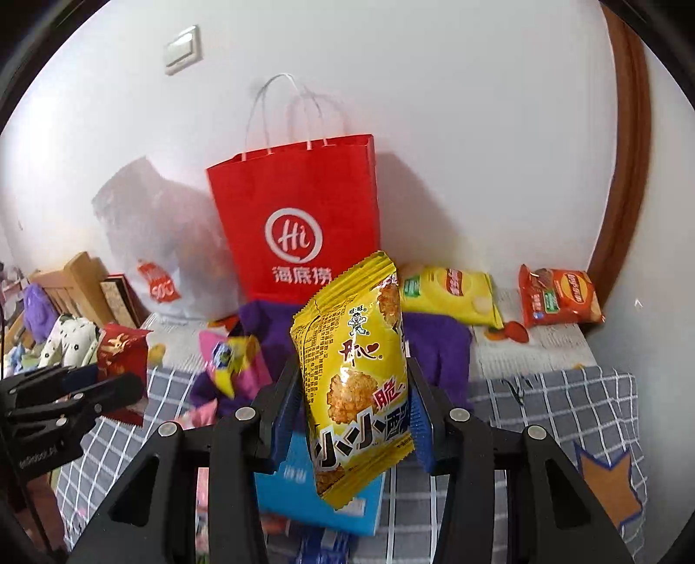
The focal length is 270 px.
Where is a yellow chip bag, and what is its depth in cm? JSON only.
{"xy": [348, 333], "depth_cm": 8.9}
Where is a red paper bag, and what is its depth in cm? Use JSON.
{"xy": [298, 208], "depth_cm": 32.4}
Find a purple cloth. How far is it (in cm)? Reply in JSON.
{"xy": [440, 343], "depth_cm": 35.6}
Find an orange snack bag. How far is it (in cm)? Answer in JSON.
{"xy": [554, 296], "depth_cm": 37.1}
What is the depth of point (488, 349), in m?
0.36
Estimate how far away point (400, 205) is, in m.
0.42
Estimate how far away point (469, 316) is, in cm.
38.4
